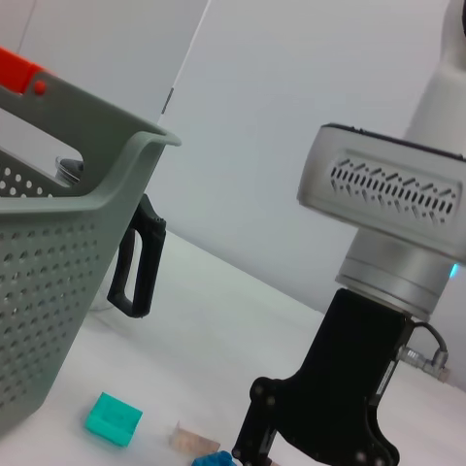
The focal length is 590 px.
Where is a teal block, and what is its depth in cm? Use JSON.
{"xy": [114, 418], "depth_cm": 39.2}
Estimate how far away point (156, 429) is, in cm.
41.8
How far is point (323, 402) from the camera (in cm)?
33.0
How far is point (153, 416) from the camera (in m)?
0.433
